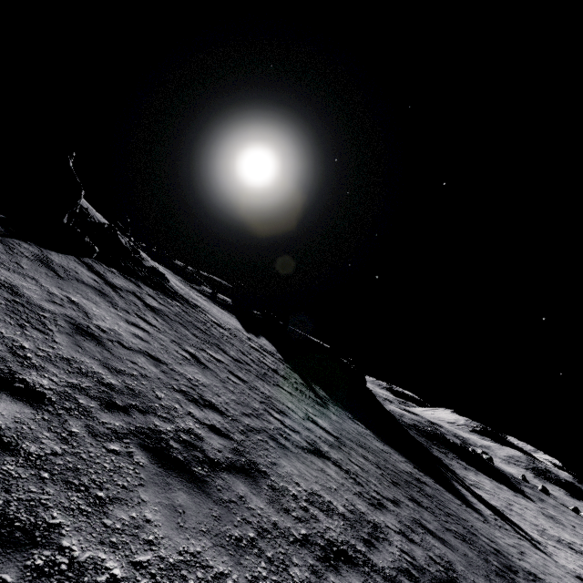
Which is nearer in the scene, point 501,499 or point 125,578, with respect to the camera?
point 125,578

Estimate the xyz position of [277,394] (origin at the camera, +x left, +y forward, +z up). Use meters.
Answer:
(0.63, 12.98, -4.61)

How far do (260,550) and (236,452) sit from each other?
7.29ft

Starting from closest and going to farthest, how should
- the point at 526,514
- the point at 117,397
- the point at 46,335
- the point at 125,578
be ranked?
the point at 125,578 < the point at 117,397 < the point at 46,335 < the point at 526,514

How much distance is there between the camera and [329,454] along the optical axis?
392 inches

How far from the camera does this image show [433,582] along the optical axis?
20.9ft

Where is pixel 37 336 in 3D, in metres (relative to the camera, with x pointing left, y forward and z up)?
(4.88, 5.61, -0.87)

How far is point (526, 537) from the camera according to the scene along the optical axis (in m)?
18.0

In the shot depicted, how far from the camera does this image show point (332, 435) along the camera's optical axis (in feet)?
41.0

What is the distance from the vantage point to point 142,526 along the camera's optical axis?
3389mm

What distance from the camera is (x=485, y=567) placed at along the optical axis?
9242 millimetres

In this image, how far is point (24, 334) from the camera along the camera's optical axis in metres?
5.39

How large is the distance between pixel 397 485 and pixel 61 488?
12.2m

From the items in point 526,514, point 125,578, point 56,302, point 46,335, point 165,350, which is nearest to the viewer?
point 125,578

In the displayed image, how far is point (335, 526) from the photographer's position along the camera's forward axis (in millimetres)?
5996

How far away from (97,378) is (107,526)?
3084 mm

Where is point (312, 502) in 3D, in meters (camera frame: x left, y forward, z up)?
(-0.46, 6.30, -4.56)

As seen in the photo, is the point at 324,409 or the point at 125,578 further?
the point at 324,409

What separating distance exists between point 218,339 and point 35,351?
11.0 meters

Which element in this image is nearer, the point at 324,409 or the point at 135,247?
the point at 324,409

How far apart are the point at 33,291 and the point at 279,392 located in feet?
32.4

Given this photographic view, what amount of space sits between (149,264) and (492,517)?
29.0 m

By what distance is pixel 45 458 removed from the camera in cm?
342
